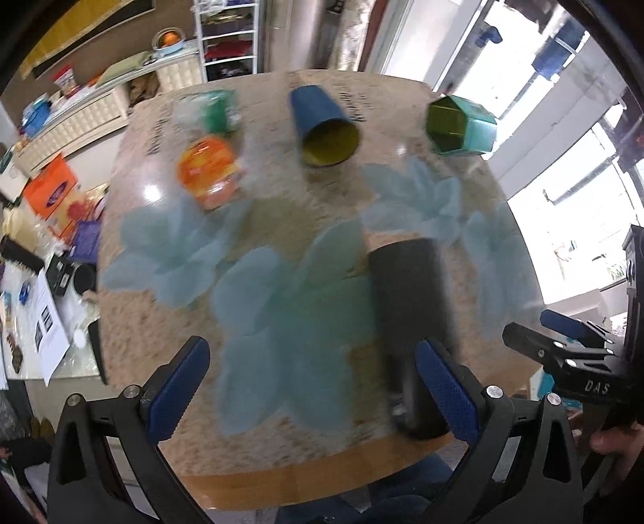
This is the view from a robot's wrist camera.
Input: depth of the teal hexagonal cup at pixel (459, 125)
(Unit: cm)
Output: 27.9 cm
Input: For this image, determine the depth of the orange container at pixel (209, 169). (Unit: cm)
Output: 20.8 cm
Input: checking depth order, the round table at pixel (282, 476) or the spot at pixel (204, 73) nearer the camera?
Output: the round table at pixel (282, 476)
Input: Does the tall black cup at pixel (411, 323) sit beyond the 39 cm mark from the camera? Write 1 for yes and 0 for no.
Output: 0
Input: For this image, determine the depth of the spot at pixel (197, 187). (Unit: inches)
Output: 8.6 in
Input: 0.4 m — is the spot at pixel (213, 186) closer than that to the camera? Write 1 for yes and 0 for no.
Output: 1
